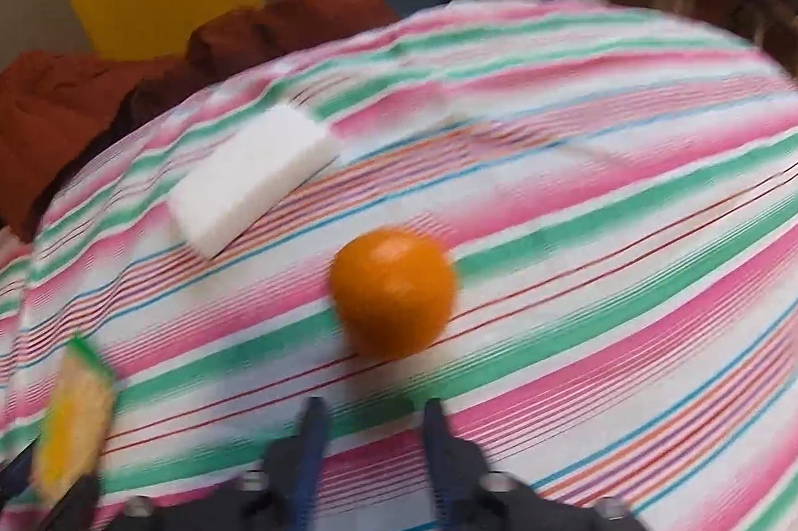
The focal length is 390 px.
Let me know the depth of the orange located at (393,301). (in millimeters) 126
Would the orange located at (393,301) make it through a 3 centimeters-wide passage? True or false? False.
